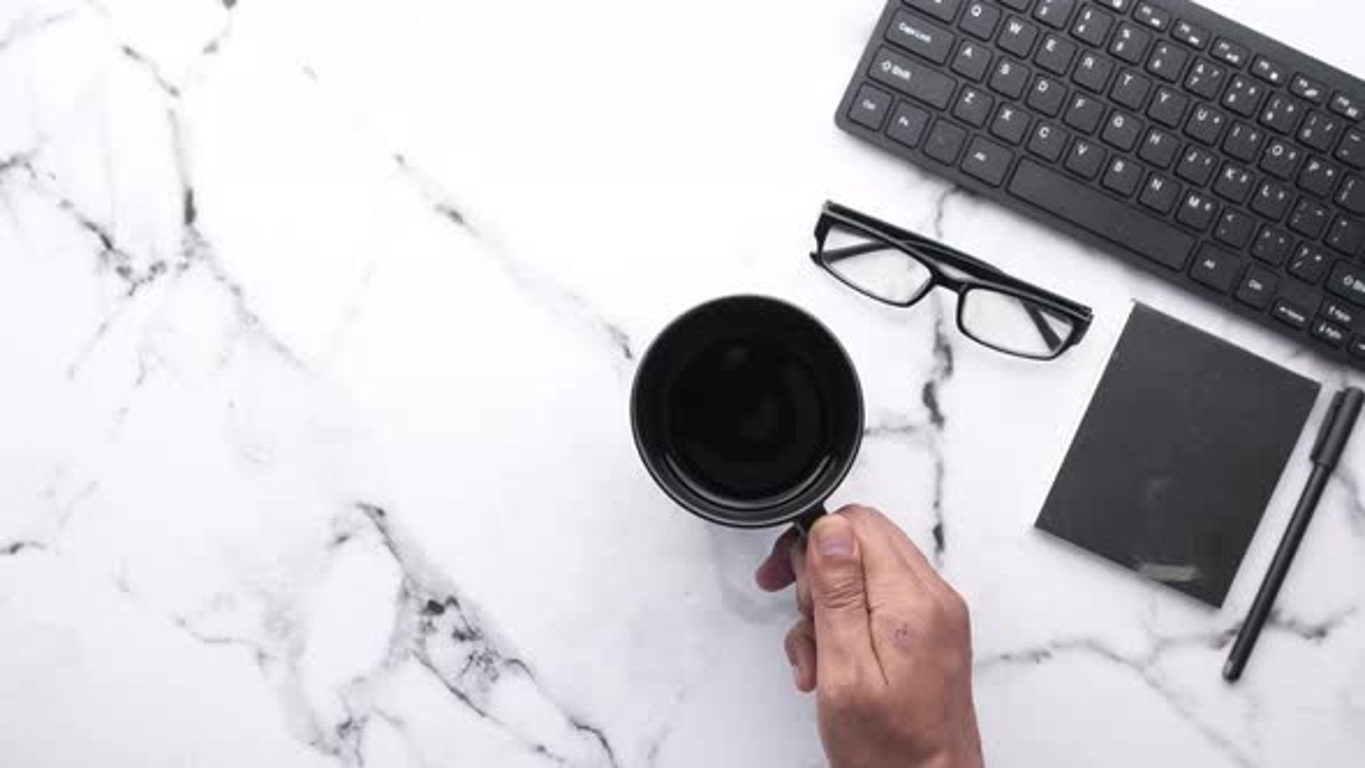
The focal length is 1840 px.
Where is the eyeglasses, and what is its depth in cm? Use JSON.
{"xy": [954, 271], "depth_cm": 82.5}
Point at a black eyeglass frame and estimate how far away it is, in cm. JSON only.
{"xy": [947, 281], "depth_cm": 81.8}
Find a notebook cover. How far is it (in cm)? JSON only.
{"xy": [1178, 456], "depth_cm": 82.7}
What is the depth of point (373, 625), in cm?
83.1
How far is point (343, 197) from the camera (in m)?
0.829
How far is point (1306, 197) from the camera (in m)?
0.815
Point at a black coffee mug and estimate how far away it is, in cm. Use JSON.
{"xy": [748, 412], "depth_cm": 78.7}
